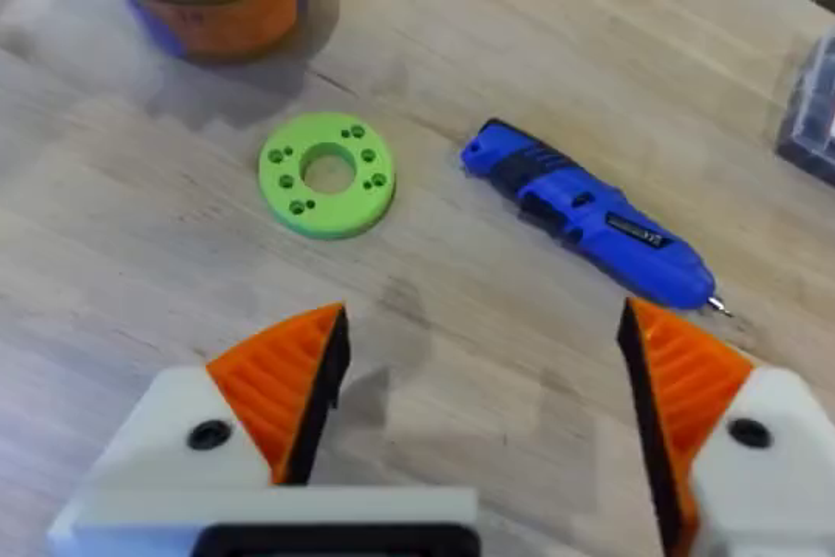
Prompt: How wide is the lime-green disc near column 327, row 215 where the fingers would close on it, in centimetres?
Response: approx. 8.8 cm

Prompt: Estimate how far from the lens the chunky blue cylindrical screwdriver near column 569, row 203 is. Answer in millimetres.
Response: approx. 396 mm

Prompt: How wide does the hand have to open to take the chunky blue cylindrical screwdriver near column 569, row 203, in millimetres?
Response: approx. 51 mm

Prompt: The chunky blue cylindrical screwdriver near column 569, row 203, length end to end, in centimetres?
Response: approx. 23.4 cm

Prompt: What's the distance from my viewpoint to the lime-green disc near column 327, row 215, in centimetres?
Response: approx. 37.5 cm

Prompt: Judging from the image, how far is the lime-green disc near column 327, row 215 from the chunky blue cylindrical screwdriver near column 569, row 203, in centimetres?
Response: approx. 16.6 cm

